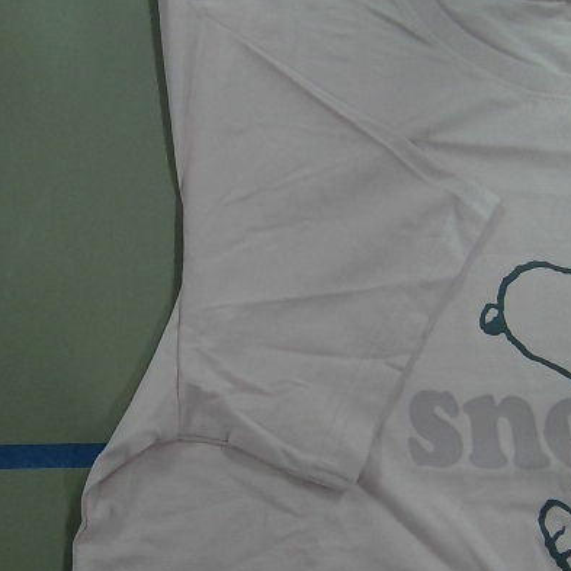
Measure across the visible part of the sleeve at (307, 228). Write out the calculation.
True size ≈ 15.9 cm
Opposite edges: (183, 234), (491, 220)
Apparent size = √((491 - 183)² + (234 - 220)²) = 308 px
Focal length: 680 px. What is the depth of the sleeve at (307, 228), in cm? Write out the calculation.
Depth = focal length · true size / apparent size = 680 · 15.9 / 308 = 35.1 cm
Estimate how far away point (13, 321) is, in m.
0.296
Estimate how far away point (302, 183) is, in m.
0.336
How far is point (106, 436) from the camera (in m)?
0.289
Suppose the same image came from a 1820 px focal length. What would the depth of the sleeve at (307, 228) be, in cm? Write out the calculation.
Depth = focal length · true size / apparent size = 1820 · 15.9 / 308 = 94.0 cm
